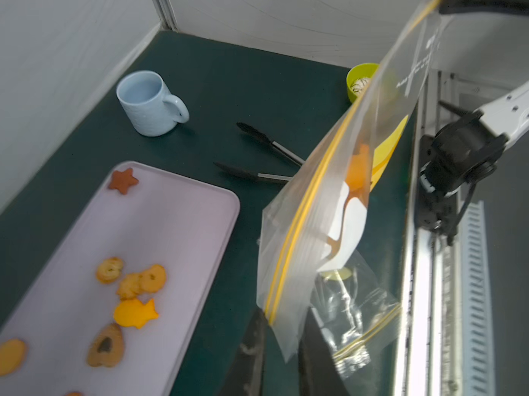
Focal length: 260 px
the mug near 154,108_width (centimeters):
9.3
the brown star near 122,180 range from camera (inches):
19.1
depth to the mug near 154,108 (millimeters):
501
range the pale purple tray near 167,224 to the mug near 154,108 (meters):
0.214
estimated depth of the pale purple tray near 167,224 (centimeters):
45.7
